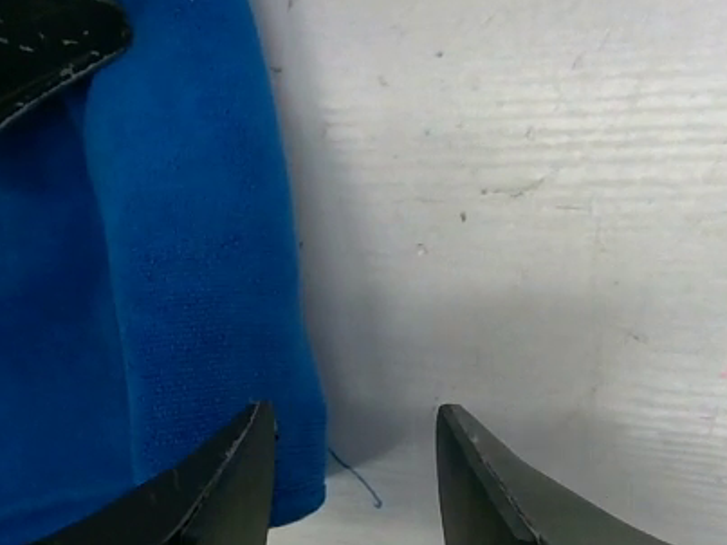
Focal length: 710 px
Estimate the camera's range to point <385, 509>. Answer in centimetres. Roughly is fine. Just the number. 20
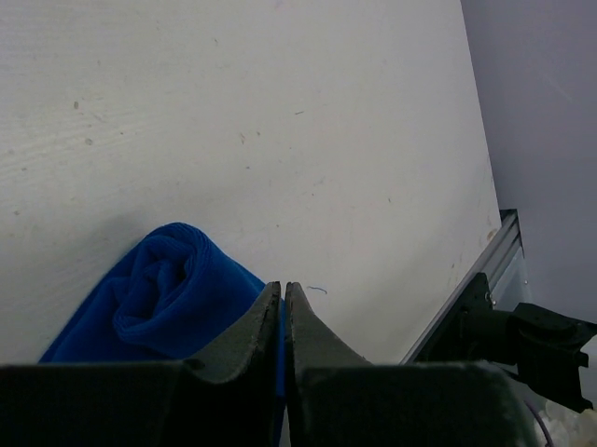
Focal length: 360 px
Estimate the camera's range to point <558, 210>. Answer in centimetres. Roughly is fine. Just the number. 61
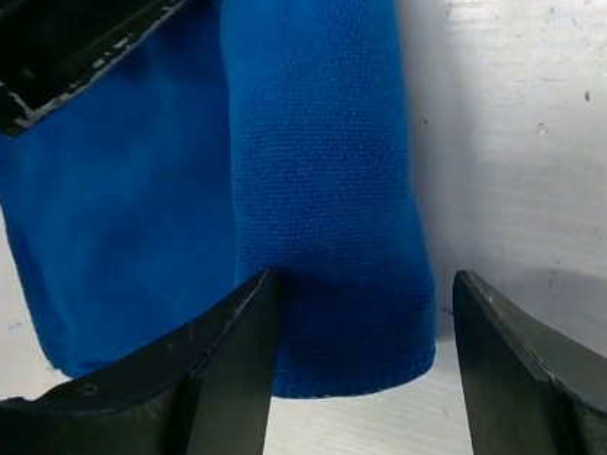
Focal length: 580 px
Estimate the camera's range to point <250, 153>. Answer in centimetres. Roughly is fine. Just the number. 15
